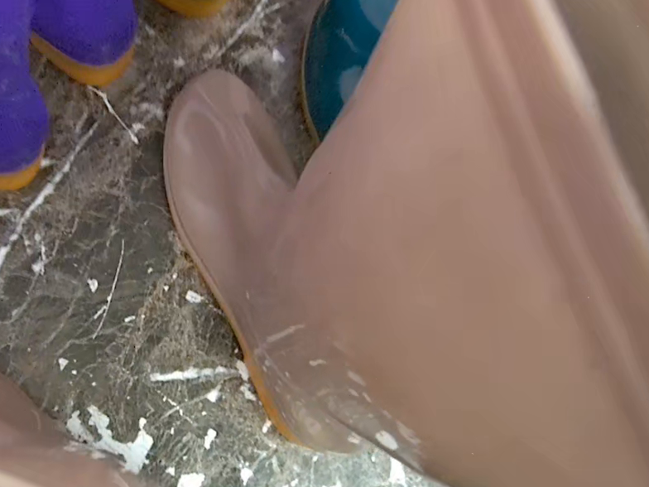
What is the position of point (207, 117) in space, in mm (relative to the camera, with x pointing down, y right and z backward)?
(-79, -79, -369)

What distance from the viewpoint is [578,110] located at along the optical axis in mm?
131

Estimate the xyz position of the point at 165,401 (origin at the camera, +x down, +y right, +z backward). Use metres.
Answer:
(0.095, -0.101, -0.341)

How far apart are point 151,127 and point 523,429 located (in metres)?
0.315

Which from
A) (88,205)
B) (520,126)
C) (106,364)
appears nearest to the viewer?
(520,126)

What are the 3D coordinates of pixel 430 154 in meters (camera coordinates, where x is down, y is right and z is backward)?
(-0.022, 0.025, -0.165)

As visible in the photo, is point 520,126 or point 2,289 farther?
point 2,289

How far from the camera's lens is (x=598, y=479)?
0.145 m

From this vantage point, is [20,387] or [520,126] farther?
[20,387]

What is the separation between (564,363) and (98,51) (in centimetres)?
32.2

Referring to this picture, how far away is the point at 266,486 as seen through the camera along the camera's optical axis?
34.9cm

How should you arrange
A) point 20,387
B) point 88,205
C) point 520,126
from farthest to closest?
1. point 88,205
2. point 20,387
3. point 520,126

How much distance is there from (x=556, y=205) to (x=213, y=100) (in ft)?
0.921

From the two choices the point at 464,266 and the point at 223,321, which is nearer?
the point at 464,266

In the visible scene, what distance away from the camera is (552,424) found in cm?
15.1

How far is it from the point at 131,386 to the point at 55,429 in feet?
0.176

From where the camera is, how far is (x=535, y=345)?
14.9 cm

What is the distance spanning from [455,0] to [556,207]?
0.053 metres

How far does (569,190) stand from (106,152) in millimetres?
317

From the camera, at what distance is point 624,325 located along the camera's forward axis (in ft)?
0.429

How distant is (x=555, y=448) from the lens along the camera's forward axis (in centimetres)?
15.3

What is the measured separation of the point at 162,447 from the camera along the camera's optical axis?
1.090ft

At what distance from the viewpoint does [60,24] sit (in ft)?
1.067
